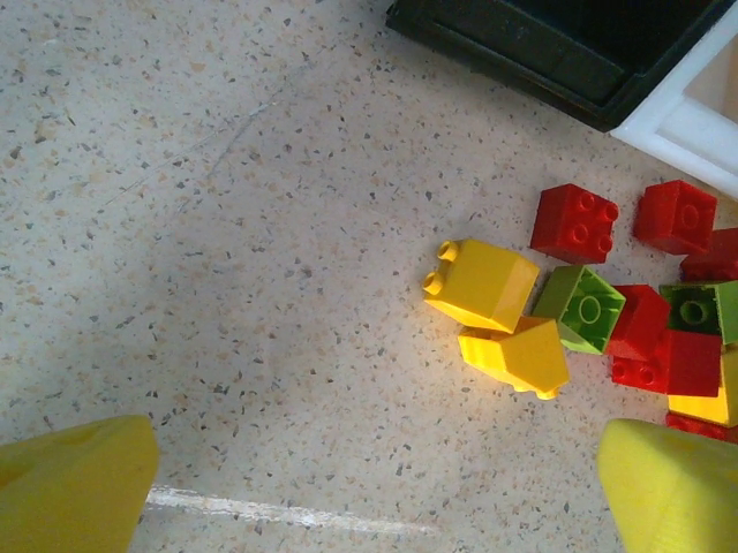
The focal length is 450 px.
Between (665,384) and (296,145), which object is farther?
(665,384)

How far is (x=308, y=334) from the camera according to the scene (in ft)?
0.610

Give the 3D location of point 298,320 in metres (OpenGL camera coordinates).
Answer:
(-0.029, -0.018, -0.185)

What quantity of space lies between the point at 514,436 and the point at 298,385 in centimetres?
11.3

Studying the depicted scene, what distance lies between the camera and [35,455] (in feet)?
0.236

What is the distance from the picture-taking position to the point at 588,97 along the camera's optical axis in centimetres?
20.0

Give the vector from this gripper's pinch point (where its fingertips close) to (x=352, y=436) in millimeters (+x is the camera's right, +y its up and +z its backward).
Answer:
(-8, -34, -98)

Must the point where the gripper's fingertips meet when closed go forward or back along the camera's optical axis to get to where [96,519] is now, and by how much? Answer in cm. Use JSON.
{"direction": "back", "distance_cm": 1.7}

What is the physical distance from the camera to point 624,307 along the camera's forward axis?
8.51 inches

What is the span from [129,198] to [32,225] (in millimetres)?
32

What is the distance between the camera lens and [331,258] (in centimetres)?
19.0

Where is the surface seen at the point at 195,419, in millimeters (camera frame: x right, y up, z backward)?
(-66, -55, -170)

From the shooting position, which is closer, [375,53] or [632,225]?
[375,53]

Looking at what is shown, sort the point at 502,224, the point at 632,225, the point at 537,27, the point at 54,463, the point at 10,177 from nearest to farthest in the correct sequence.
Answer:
the point at 54,463 < the point at 10,177 < the point at 537,27 < the point at 502,224 < the point at 632,225

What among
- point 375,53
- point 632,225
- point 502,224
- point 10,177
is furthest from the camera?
point 632,225

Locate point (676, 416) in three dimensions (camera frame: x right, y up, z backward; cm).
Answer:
(17.6, -8.1, -25.5)

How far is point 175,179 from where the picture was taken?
0.170m

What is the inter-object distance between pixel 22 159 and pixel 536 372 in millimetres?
209

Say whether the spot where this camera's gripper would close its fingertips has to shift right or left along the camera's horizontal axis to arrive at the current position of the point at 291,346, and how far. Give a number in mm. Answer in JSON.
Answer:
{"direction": "left", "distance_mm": 33}

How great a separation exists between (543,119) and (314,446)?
19.6cm

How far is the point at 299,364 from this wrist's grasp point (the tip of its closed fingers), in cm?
9.6

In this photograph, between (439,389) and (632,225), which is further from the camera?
(632,225)

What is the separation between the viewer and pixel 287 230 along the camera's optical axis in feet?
0.605

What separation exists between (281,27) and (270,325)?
0.124 metres

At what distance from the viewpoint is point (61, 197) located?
0.514ft

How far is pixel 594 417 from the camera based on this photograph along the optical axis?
0.783ft

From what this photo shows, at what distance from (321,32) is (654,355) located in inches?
8.62
